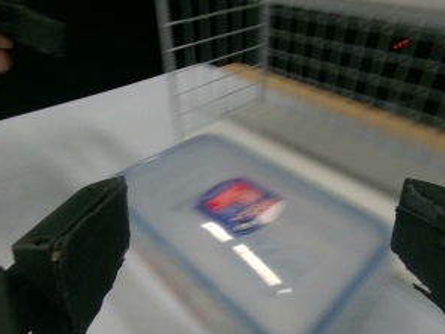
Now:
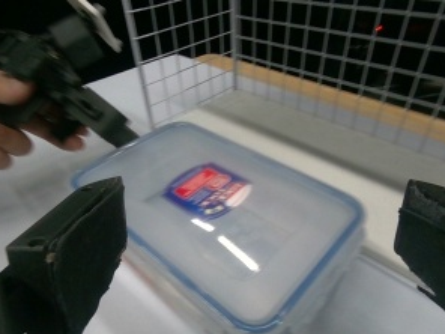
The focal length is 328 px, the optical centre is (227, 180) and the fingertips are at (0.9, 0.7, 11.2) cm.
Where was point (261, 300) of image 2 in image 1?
[292, 319]
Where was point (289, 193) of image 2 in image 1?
[321, 212]
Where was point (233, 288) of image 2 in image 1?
[265, 306]
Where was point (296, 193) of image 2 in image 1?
[328, 213]
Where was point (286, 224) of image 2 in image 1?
[318, 245]
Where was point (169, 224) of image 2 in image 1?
[201, 238]
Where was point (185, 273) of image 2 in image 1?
[218, 288]
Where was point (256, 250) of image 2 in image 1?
[288, 269]
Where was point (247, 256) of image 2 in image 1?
[279, 275]
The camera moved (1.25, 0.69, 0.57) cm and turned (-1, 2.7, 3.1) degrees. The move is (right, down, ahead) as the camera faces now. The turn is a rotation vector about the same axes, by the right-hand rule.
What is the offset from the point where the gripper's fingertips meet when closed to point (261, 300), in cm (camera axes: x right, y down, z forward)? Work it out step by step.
In image 1: (292, 319)
Lens distortion: small
With the camera's turn undone = (292, 319) rotated by (1, -2.7, -3.1) degrees = (283, 308)
Disparity in x = 283 - 261 = 22 px
Pixels from centre = 283 - 227 = 56 px
Depth = (focal length * move right - pixels from centre * move ahead) / disparity = (328 * 1.25 - 56 * 0.57) / 22 = (410 - 31.92) / 22 = 378.08 / 22 = 17.2 cm
Right of the camera = (x - centre x) * depth / focal length = (261 - 227) * 17.2 / 328 = 1.8 cm
Down from the camera = (y - centre y) * depth / focal length = (300 - 180) * 17.2 / 328 = 6.3 cm
Offset = (right, down, depth) - fingertips = (1.8, 6.3, 17.2) - (0.9, 0.7, 11.2) = (0.9, 5.6, 6.0) cm
Between the fingers? no
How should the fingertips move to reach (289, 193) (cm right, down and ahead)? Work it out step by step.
In image 1: (321, 212)
Lens distortion: small
With the camera's turn undone = (321, 212) rotated by (1, -2.7, -3.1) degrees = (306, 201)
Disparity in x = 306 - 289 = 17 px
Pixels from centre = 306 - 227 = 79 px
Depth = (focal length * move right - pixels from centre * move ahead) / disparity = (328 * 1.25 - 79 * 0.57) / 17 = (410 - 45.03) / 17 = 364.97 / 17 = 21.5 cm
Right of the camera = (x - centre x) * depth / focal length = (289 - 227) * 21.5 / 328 = 4.1 cm
Down from the camera = (y - centre y) * depth / focal length = (193 - 180) * 21.5 / 328 = 0.9 cm
Offset = (right, down, depth) - fingertips = (4.1, 0.9, 21.5) - (0.9, 0.7, 11.2) = (3.2, 0.2, 10.3) cm
Between the fingers? no
